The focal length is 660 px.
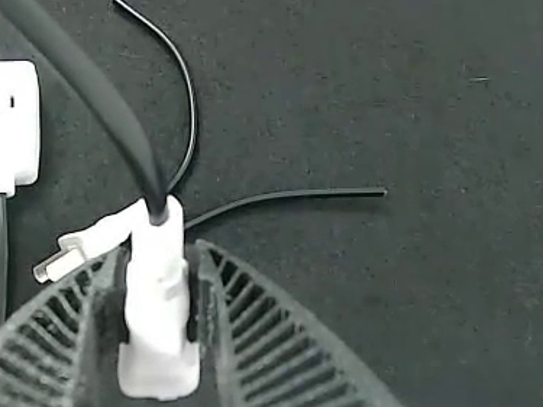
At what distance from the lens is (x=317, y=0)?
32.8cm

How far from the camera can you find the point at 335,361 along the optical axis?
9.9 centimetres

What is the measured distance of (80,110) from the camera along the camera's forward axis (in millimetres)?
273

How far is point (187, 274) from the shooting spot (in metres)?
0.127

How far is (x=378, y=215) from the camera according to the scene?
0.280m

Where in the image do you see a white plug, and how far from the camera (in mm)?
[151,338], 124 mm

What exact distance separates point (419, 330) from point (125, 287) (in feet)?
0.537

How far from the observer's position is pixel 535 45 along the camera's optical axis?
1.119 feet

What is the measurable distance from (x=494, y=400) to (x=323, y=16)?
18.6 centimetres

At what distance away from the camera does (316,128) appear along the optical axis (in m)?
0.293

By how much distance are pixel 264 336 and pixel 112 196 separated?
168 mm

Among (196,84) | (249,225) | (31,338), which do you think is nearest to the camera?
(31,338)

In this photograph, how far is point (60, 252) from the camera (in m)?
0.234

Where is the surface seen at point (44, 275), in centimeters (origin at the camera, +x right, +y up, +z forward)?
(-8.1, -2.6, 23.0)

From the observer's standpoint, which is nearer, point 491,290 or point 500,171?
point 491,290

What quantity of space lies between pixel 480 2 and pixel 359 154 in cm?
12.1

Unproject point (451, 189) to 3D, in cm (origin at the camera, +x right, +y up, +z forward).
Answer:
(7.6, 0.6, 29.3)

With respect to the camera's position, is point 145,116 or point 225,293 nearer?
point 225,293
